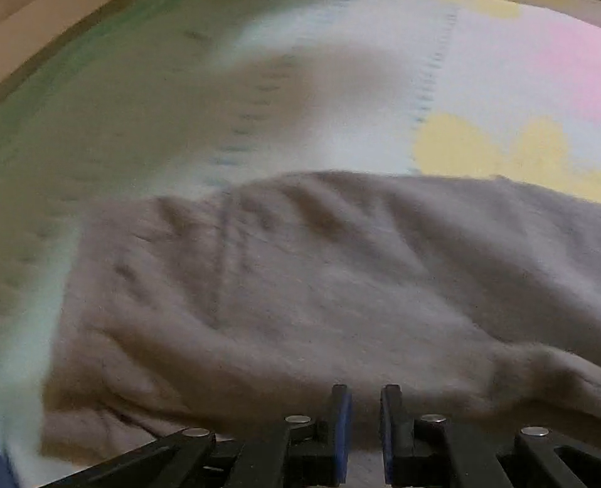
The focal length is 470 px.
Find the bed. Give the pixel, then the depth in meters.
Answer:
(308, 79), 0.456 meters

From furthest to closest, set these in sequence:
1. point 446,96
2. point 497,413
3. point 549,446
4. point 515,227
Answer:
point 446,96 → point 515,227 → point 497,413 → point 549,446

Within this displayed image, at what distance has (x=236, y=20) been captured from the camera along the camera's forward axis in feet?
1.991

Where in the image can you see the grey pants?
[385, 299]

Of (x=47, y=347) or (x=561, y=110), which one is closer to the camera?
(x=47, y=347)

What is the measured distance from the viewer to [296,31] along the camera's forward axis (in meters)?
0.550

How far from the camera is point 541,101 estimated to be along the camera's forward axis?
39.3 centimetres

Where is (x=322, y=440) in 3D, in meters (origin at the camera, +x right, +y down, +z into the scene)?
(0.004, 0.043, 0.097)

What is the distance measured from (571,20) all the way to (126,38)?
642 mm

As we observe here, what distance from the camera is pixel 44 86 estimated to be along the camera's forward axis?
0.546 meters

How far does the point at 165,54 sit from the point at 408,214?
454mm

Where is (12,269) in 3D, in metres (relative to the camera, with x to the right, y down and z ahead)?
(-0.236, 0.013, 0.330)

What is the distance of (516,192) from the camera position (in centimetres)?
25.1

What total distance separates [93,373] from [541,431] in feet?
0.714

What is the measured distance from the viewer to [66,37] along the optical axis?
0.621m

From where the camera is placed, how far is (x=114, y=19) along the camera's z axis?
2.229 ft

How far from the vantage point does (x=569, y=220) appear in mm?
234

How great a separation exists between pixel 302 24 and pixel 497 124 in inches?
12.42

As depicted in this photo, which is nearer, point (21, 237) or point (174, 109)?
point (21, 237)
